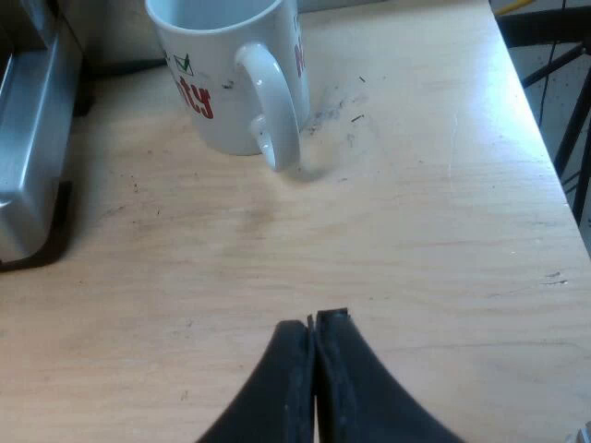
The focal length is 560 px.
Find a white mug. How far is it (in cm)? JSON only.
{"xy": [231, 79], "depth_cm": 31.1}
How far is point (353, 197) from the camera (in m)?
0.342
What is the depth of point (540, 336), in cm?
28.1
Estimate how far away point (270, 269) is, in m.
0.320
